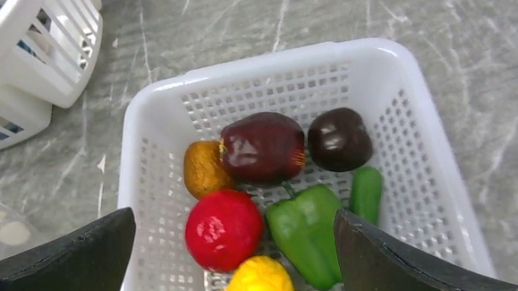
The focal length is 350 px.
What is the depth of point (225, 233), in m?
0.302
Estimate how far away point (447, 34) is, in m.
0.415
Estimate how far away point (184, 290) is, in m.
0.341
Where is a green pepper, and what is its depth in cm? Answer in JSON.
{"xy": [301, 221], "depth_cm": 30.5}
